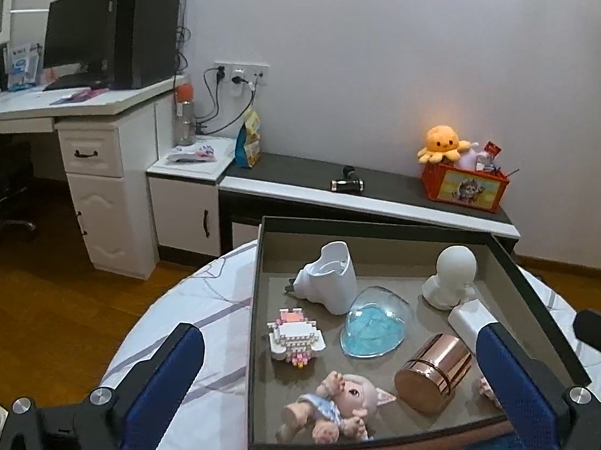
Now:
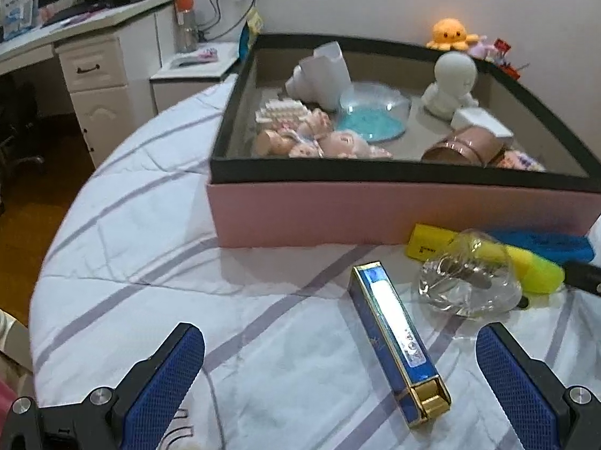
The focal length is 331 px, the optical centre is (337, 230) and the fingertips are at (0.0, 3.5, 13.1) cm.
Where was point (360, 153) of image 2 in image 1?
[369, 409]
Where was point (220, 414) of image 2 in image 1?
out of view
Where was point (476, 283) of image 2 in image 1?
out of view
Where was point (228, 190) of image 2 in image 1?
out of view
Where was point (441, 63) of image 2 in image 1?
[443, 258]
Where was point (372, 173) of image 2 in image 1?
[380, 443]
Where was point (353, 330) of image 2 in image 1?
out of view
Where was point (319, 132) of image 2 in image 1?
[334, 391]
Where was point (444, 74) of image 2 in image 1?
[446, 271]
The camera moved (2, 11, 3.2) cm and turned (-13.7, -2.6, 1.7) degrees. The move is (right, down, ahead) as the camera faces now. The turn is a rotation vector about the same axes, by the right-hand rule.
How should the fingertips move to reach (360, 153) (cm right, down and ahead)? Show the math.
Same point in image 1: (369, 409)
Lens distortion: too large to triangulate
Depth ≈ 18.8 cm
Right of the camera = (x - centre x) * depth / focal length = (360 - 337) * 18.8 / 331 = 1.3 cm
Down from the camera = (y - centre y) * depth / focal length = (153 - 230) * 18.8 / 331 = -4.4 cm
Offset = (right, down, depth) - fingertips = (1.3, -4.4, 18.8) - (0.0, 3.5, 13.1) = (1.3, -7.9, 5.7) cm
Is that point where the fingertips would close? no
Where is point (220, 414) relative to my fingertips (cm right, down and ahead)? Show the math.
Same point in image 1: out of view, so can't triangulate
Depth ≈ 11.4 cm
Right of the camera ≈ -4.8 cm
Down from the camera ≈ 7.5 cm
Offset = (right, down, depth) - fingertips = (-4.8, 7.5, 11.4) - (0.0, 3.5, 13.1) = (-4.8, 4.0, -1.7) cm
Is that point where the fingertips would close? no
